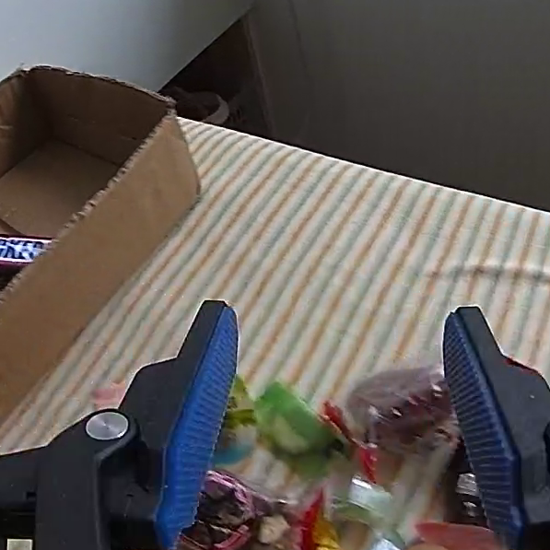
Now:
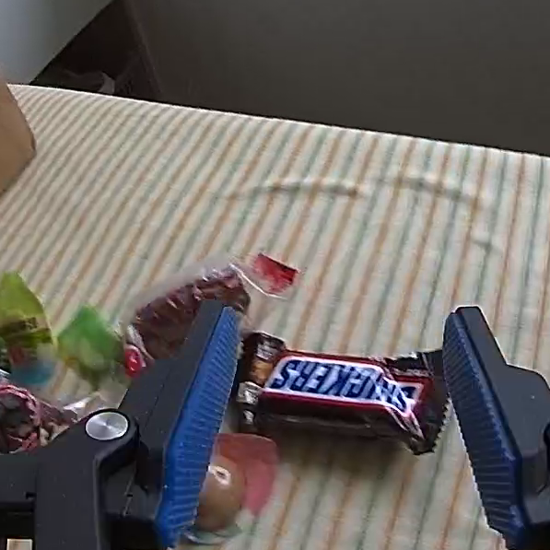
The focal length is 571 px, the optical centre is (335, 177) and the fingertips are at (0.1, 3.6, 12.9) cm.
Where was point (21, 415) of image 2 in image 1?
[229, 506]
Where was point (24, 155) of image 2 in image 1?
[189, 201]
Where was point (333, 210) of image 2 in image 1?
[535, 298]
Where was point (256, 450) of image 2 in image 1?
[474, 539]
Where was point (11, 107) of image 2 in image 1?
[183, 150]
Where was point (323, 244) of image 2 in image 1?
[529, 334]
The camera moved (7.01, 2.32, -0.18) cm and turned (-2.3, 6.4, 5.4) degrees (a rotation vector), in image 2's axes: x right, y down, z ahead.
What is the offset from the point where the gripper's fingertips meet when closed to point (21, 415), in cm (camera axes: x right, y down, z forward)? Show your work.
Same point in image 1: (229, 506)
Lens distortion: too large to triangulate
Depth by eye ≈ 17.3 cm
Right of the camera ≈ -11.5 cm
Down from the camera ≈ 8.7 cm
Offset = (right, down, depth) − fingertips = (-11.5, 8.7, 17.3) − (0.1, 3.6, 12.9) = (-11.6, 5.1, 4.4) cm
If I closed now, would that point be between the fingertips? no
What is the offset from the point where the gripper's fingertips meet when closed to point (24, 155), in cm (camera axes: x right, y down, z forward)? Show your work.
Same point in image 1: (189, 201)
Lens distortion: too large to triangulate
Depth by eye ≈ 30.4 cm
Right of the camera ≈ -18.6 cm
Down from the camera ≈ -1.3 cm
Offset = (right, down, depth) − fingertips = (-18.6, -1.3, 30.4) − (0.1, 3.6, 12.9) = (-18.7, -4.9, 17.5) cm
If I closed now, would that point be between the fingertips? no
